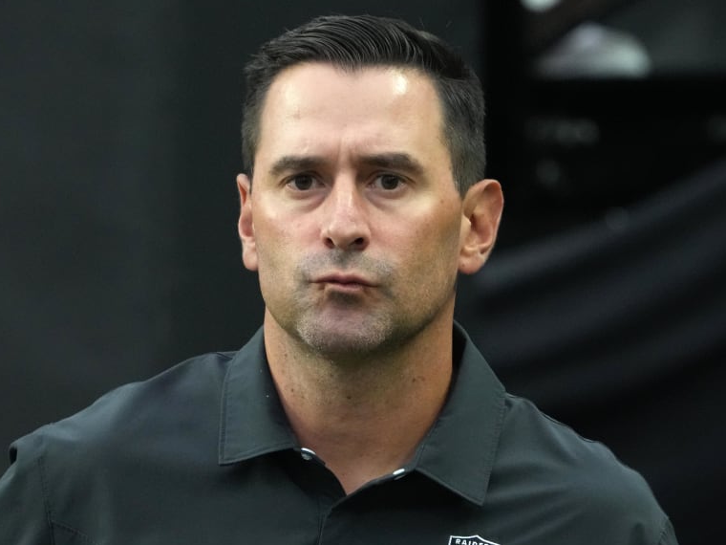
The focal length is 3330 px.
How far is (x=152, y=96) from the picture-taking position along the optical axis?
7.60m

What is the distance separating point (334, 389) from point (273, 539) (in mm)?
319

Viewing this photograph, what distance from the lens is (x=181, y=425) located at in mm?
5281

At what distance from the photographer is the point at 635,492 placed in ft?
17.3

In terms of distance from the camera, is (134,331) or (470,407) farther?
(134,331)

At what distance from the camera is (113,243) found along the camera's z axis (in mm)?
7611

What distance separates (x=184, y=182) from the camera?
7.65 metres

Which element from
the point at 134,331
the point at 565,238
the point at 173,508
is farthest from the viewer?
the point at 565,238

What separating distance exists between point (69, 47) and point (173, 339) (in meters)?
0.71

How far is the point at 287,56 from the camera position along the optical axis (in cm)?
535

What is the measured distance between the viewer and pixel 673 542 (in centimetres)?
532

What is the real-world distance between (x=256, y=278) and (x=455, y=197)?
2547 mm

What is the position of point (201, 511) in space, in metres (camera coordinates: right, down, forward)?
(-0.25, 0.36, 5.04)

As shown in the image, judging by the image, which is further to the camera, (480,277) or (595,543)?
(480,277)

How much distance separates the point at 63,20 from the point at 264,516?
9.06 ft

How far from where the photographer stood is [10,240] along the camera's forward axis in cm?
757

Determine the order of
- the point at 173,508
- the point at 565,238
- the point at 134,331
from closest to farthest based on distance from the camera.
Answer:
the point at 173,508, the point at 134,331, the point at 565,238

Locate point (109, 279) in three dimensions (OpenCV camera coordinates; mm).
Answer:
(-580, 16, 7611)

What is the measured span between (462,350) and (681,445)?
3.27 m

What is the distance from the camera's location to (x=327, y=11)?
7.94 metres

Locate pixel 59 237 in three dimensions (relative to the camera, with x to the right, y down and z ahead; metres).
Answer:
(-0.69, -0.08, 7.60)

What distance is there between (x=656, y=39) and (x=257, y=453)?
667cm
